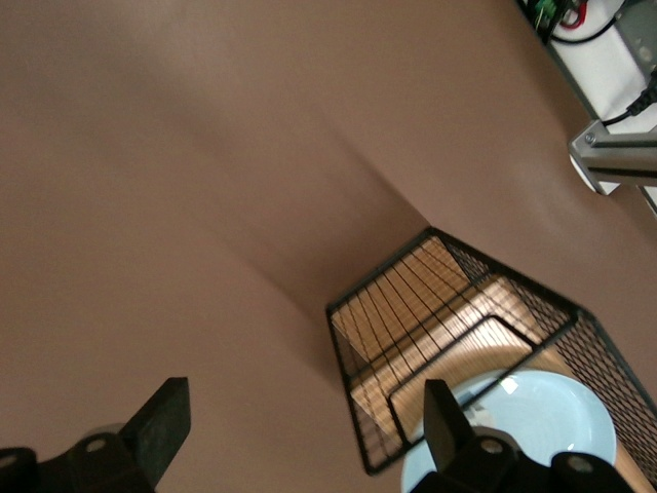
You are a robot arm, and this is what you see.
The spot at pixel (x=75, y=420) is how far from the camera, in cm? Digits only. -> 47.3
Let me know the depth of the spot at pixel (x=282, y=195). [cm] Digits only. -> 43.4
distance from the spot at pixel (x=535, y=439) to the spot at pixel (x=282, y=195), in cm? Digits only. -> 33.2
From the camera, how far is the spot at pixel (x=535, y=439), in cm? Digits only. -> 33.8
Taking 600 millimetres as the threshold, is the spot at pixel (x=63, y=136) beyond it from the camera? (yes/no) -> no
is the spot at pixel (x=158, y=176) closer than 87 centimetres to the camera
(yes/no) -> yes
